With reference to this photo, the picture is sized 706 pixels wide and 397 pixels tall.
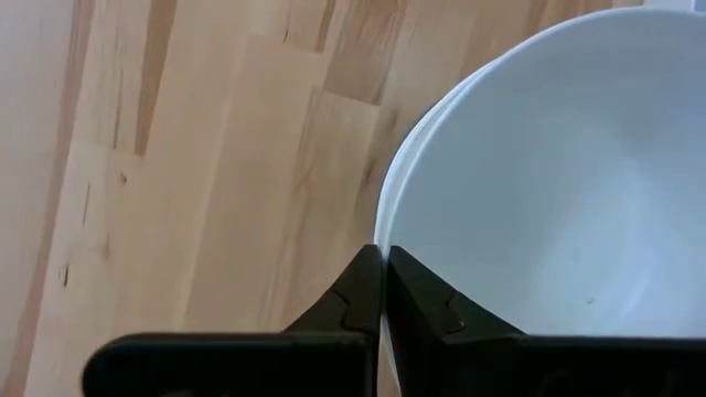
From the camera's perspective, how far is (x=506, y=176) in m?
0.122

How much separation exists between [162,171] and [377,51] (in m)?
0.151

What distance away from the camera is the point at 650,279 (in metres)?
0.139

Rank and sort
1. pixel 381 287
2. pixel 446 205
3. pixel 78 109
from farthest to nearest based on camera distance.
pixel 78 109 → pixel 446 205 → pixel 381 287

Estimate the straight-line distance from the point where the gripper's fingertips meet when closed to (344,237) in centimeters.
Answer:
12.5

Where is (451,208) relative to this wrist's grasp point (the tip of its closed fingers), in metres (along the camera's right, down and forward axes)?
(0.022, -0.016, 0.009)

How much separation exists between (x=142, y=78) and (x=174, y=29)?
0.114 ft

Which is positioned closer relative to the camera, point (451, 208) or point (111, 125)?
point (451, 208)

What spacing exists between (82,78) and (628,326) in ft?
0.982

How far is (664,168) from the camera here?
0.425ft

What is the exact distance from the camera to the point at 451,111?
106 mm

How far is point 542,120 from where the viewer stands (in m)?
0.117

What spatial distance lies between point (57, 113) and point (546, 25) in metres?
0.304

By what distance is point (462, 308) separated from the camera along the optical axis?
0.223 feet

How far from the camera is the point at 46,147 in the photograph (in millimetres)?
208

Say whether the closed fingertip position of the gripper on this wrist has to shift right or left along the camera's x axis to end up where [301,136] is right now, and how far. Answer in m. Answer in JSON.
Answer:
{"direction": "left", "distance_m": 0.044}

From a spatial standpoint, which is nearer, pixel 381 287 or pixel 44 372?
pixel 381 287

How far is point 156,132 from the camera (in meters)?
0.213

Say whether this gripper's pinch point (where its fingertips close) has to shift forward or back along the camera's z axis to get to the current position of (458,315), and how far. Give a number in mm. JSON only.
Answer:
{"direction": "back", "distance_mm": 44}

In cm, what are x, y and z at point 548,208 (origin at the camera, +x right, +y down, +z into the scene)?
(7.0, 0.3, 12.8)

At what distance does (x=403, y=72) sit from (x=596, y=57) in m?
0.126

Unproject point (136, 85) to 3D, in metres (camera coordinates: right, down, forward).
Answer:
(-0.129, -0.068, 0.209)

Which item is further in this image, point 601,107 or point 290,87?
point 290,87

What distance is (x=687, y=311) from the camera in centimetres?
13.9

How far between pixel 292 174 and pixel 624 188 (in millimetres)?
168

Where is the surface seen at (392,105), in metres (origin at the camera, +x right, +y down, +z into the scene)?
(0.023, -0.060, 0.225)

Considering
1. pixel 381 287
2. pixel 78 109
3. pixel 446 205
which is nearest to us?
pixel 381 287
